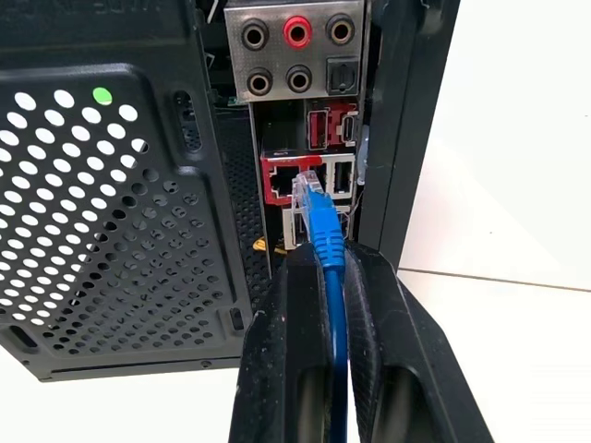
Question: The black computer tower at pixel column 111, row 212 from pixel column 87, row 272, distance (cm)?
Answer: 3.5 cm.

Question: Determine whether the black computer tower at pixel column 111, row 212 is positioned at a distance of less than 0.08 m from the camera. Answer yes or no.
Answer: No.

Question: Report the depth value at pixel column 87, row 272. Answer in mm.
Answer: 142 mm.

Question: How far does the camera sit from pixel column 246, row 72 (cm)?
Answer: 10.6 cm.

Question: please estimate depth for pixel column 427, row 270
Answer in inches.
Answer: 9.6 in.

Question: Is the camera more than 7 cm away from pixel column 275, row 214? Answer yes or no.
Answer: Yes.

